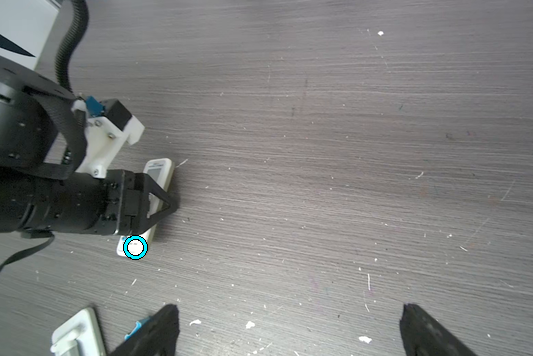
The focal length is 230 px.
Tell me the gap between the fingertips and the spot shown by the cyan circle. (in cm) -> 30.0
